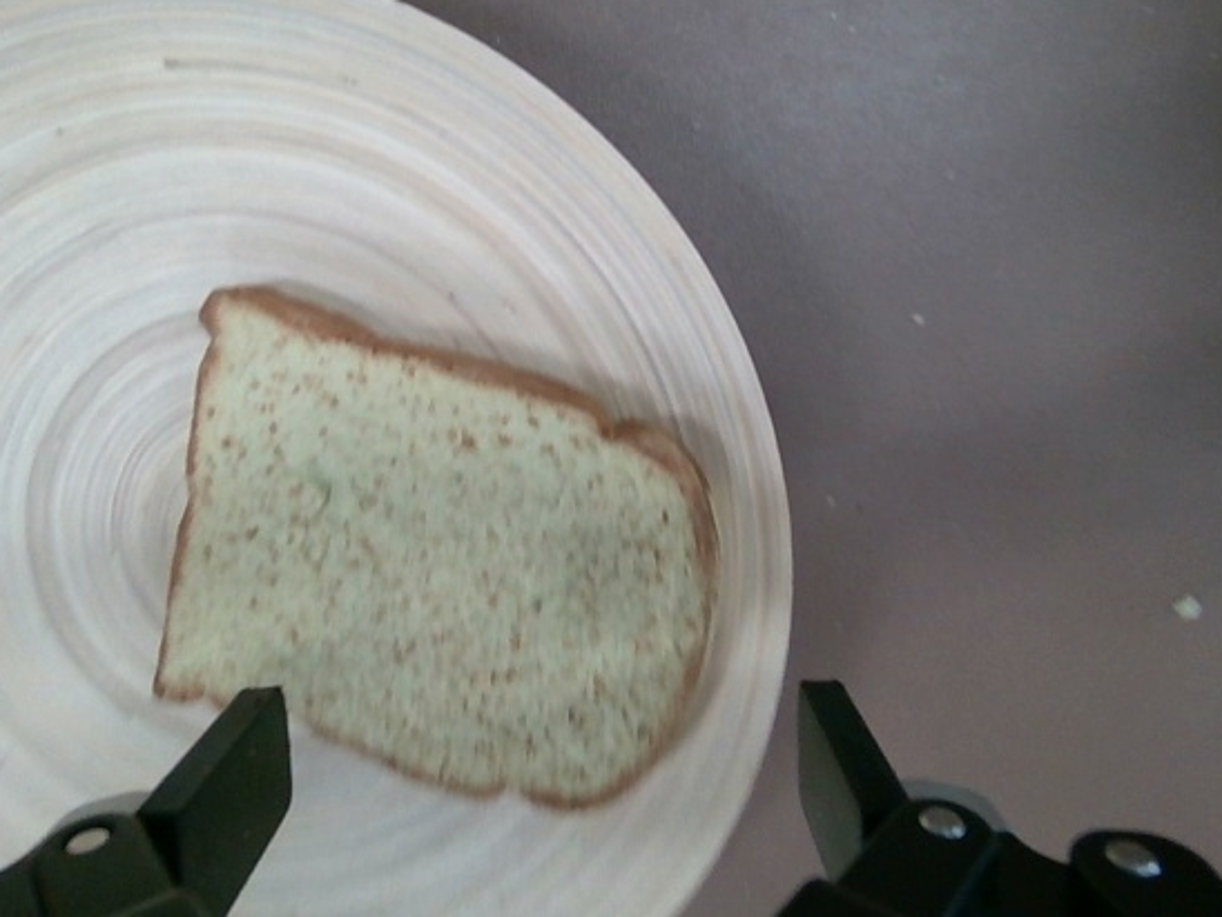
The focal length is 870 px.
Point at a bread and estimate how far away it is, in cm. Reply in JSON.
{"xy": [438, 552], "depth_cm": 20.4}
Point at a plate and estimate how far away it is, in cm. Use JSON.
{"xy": [63, 157], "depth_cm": 20.5}
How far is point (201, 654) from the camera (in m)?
0.211
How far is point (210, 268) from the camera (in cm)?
21.9
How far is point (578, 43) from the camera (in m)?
0.229
